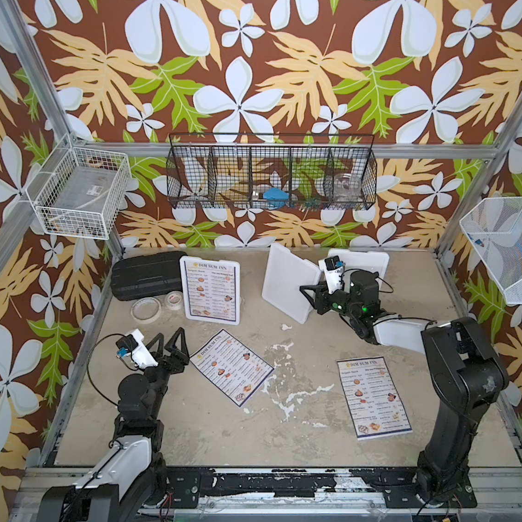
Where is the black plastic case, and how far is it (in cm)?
(134, 277), 106.8 cm
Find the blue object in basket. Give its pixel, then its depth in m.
(275, 197), 0.958 m
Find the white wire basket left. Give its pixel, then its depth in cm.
(79, 192), 86.3 cm
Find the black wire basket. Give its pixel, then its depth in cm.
(213, 170), 98.5 cm
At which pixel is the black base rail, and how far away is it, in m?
(180, 488), 0.755 m
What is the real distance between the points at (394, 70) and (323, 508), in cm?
102.3
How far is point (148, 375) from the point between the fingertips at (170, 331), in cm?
12.8
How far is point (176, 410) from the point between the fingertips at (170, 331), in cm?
22.6
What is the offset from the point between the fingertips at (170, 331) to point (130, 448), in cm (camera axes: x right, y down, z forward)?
-0.5, 16.8, -24.1
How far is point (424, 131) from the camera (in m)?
0.926
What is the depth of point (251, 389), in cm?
90.7
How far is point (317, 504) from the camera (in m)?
0.745
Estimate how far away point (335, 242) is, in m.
1.252
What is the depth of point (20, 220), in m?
0.715
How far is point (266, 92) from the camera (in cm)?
84.7
